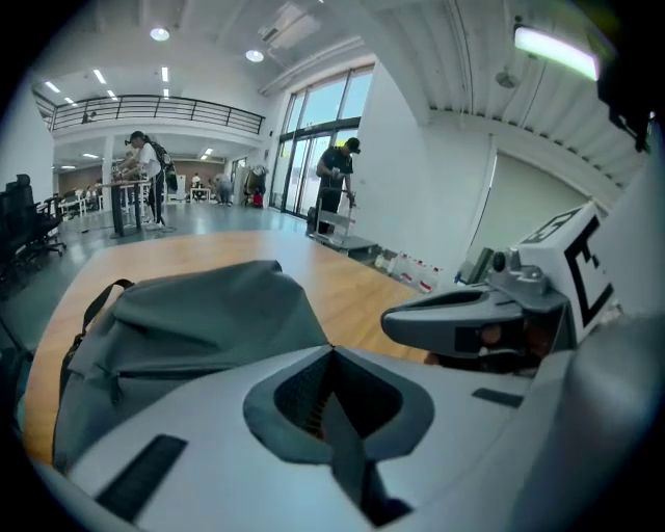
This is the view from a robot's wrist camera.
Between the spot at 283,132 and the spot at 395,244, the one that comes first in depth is the spot at 395,244.
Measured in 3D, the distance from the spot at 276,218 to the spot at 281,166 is 2.17 m.
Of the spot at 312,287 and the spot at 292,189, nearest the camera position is the spot at 312,287.
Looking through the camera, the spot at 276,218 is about 3.95 m away.
